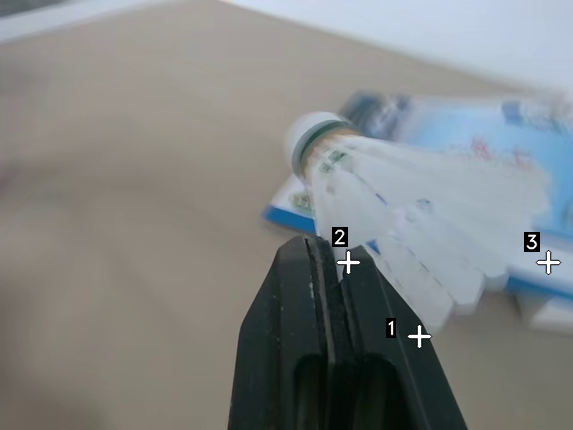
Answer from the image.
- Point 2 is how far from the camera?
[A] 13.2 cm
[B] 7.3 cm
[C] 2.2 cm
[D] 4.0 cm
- [B]
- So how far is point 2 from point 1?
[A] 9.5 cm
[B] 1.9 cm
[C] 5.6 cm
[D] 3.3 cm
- [B]
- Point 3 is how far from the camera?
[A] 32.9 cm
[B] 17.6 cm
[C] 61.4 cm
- [B]
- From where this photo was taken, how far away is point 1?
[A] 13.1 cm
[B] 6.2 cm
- [B]
